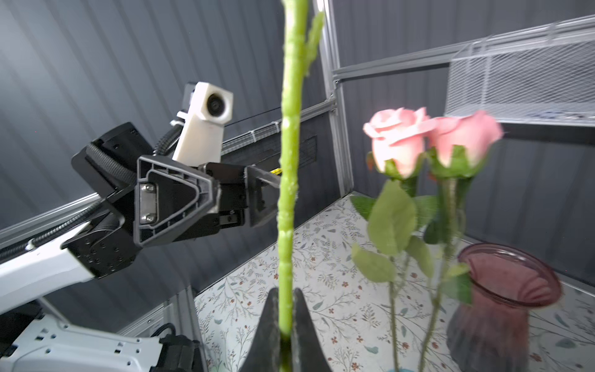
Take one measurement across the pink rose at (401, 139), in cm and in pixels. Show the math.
Actual size ≈ 5.3 cm
Edge pixels: (366, 123), (423, 149)
Size in the image = √((423 − 366)² + (149 − 123)²) = 63 px
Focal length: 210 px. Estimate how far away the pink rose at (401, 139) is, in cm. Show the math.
Distance = focal length × actual size / size in the image = 210 × 5.3 / 63 = 17.7 cm
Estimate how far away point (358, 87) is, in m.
0.73
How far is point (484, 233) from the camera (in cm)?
57.8
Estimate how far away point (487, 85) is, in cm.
38.8
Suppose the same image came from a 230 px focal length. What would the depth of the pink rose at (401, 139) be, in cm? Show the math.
Distance = focal length × actual size / size in the image = 230 × 5.3 / 63 = 19.3 cm
